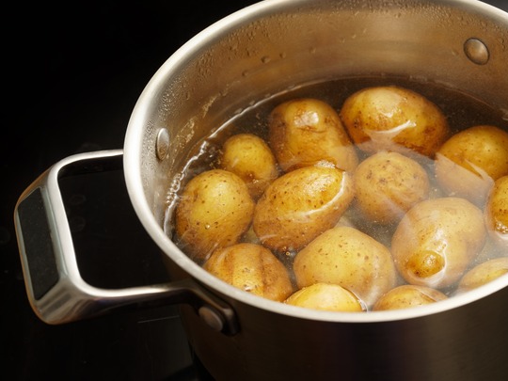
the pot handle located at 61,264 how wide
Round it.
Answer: Around 8 centimetres
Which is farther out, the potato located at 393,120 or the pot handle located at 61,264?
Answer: The potato
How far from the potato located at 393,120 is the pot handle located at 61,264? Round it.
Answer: Around 21 centimetres
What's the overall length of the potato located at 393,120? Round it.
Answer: Around 6 centimetres
